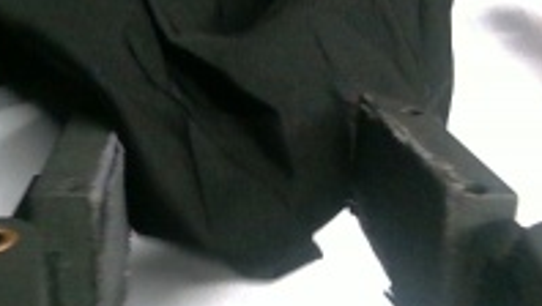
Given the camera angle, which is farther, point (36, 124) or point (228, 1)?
point (228, 1)

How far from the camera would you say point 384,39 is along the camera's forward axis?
0.440 ft

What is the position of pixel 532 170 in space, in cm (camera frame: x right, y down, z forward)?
(8.3, 0.5, 20.4)

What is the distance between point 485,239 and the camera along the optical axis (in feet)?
0.25

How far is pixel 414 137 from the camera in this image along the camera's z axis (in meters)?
0.09

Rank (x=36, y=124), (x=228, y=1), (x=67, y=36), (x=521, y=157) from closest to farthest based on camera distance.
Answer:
1. (x=67, y=36)
2. (x=36, y=124)
3. (x=228, y=1)
4. (x=521, y=157)

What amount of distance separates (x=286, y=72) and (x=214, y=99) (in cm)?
1.4

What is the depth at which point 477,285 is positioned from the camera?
0.08m

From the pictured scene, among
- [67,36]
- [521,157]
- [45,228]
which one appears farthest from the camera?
[521,157]

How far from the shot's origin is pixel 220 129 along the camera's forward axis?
0.11 meters

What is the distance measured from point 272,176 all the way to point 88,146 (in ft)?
0.11

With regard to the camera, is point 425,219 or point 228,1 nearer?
point 425,219

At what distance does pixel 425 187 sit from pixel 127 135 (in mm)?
44

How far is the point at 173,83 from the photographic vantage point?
0.350 feet

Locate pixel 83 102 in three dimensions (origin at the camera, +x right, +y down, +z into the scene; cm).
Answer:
(-3.3, -0.9, 10.0)

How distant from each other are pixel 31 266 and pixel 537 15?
0.26 meters

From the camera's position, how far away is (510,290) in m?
0.07

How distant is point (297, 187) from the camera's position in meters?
0.10

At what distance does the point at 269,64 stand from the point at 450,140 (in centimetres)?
3.7

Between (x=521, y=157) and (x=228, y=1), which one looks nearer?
(x=228, y=1)

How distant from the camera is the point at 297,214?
106 millimetres

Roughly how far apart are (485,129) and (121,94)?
14.0 cm

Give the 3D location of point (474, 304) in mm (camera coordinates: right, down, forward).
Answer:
(25, 19, 79)
